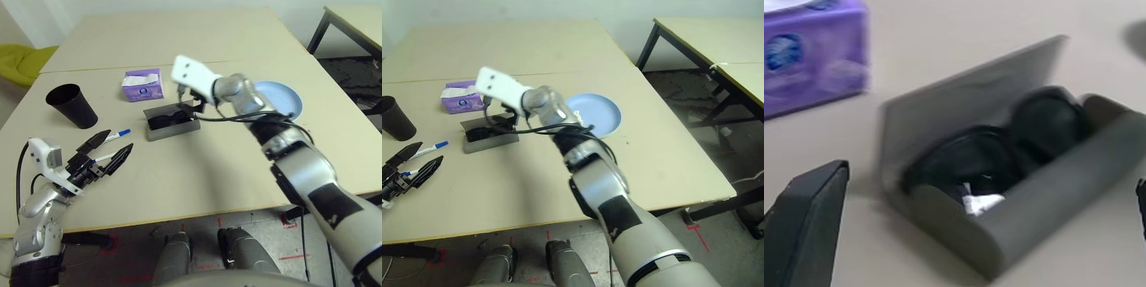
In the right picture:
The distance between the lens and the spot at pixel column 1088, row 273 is 23.8 cm.
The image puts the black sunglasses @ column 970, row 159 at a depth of 26.5 cm.
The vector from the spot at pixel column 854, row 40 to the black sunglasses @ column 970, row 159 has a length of 12.2 cm.
